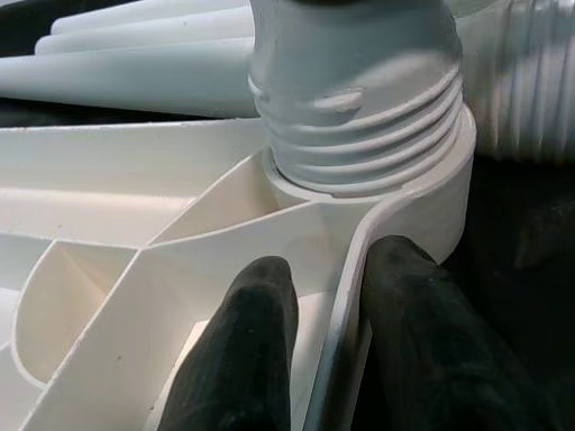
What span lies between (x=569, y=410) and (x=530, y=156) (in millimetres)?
78

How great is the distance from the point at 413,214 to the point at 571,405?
51 mm

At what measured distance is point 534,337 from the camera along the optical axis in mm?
108

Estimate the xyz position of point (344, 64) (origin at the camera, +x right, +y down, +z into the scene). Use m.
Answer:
(0.011, -0.029, 0.089)

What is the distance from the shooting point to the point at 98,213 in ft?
0.71

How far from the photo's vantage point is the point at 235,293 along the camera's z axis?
7.9cm

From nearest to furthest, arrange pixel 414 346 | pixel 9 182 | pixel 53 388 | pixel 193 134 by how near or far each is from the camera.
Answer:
pixel 414 346 < pixel 53 388 < pixel 193 134 < pixel 9 182

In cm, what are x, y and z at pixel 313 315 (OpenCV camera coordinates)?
(0.7, 2.7, 12.3)

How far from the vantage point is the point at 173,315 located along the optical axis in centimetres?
13.8

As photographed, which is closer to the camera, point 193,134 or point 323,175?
point 323,175

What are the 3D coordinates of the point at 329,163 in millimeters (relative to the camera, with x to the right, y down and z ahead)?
(10, -12, 107)

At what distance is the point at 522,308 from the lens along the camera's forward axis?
0.11m

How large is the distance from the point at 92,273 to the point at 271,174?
0.07m

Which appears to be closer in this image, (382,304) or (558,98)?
(382,304)

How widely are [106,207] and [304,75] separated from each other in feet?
0.51

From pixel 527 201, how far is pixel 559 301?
34mm

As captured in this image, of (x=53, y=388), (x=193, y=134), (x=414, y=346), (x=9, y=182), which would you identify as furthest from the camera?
(x=9, y=182)

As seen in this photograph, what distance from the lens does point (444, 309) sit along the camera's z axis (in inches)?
2.70

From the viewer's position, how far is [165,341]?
135mm

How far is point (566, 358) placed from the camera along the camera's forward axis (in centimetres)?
10.3

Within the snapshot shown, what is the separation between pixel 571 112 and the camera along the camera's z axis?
13.0cm

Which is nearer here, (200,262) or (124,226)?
(200,262)
